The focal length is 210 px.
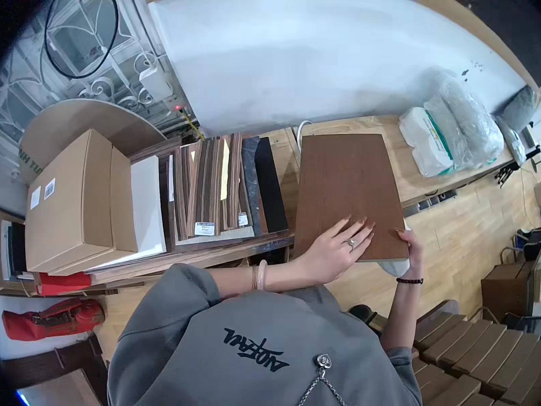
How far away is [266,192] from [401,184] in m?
0.408

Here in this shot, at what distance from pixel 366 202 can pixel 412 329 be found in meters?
0.295

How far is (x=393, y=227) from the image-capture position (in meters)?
0.343

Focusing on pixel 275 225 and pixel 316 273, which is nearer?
pixel 316 273

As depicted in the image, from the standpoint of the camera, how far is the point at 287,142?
563 millimetres

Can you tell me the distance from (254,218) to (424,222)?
70.00 inches

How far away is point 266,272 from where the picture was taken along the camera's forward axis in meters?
0.317

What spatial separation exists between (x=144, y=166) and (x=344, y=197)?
1.379 feet

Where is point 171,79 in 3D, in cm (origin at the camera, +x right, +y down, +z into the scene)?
(-23.9, -29.5, 38.8)

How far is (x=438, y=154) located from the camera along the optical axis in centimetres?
46.2

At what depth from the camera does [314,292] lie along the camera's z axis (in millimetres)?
356

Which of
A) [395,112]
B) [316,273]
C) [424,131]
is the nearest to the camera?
[316,273]

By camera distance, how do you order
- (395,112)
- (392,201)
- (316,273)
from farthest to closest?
(395,112) > (392,201) > (316,273)

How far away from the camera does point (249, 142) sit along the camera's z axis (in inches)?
16.31

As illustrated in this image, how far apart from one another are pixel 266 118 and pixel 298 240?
0.349 metres

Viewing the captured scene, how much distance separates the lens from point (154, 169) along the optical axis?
0.373m

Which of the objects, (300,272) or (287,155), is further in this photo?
(287,155)

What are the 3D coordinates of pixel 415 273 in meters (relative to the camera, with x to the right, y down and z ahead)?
(0.289, 0.139, 0.326)

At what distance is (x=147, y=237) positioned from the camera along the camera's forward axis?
1.116 ft

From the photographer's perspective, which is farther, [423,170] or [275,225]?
[423,170]

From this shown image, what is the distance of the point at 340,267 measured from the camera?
0.983ft

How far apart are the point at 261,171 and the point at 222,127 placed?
7.74 inches

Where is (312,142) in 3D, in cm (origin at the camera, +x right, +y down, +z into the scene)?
(10.7, -15.9, 51.6)
